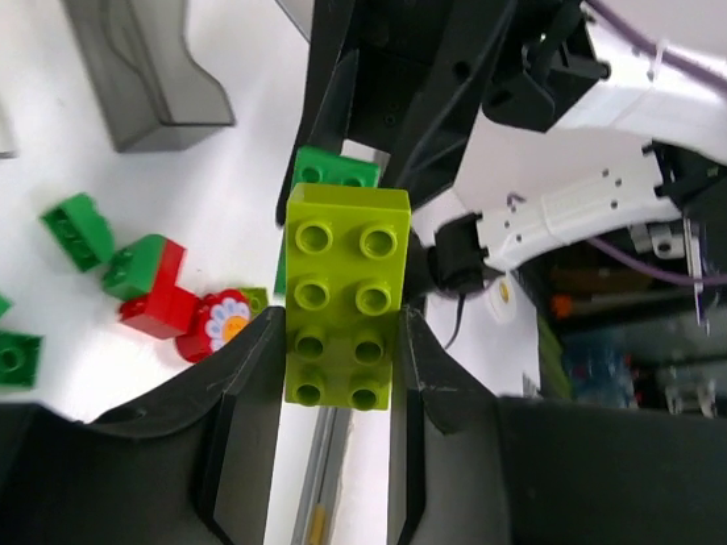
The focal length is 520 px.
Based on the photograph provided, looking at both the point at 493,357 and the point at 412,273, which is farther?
the point at 493,357

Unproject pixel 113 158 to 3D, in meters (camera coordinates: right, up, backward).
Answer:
(-0.196, 0.089, -0.397)

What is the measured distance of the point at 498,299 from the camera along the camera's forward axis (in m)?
1.033

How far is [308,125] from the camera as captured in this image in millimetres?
194

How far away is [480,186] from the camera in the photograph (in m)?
0.935

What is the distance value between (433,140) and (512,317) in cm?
92.8

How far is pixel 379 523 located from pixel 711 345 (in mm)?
4501

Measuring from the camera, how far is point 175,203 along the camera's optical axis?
0.436 meters

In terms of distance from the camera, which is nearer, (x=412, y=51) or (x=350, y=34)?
(x=350, y=34)

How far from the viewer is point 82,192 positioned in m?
0.368

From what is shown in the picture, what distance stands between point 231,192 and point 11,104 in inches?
7.70

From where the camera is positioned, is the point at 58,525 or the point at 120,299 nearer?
the point at 58,525

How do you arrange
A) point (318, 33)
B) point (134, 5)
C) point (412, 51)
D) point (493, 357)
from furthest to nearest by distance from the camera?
point (493, 357) > point (134, 5) > point (412, 51) > point (318, 33)

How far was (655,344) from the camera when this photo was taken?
4.262m

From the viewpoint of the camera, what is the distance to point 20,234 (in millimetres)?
325

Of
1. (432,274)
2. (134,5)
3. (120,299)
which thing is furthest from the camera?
(432,274)

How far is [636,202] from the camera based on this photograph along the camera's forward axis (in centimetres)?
49.3

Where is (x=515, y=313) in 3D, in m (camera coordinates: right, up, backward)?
(0.318, -0.087, -1.096)

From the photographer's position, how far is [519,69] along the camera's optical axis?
0.288 m

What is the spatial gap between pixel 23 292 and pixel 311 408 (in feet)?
0.924

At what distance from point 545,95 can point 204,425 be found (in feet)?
0.982

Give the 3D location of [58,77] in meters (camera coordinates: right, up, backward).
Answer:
(-0.228, 0.146, -0.374)

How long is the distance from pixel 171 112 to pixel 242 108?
0.102 meters
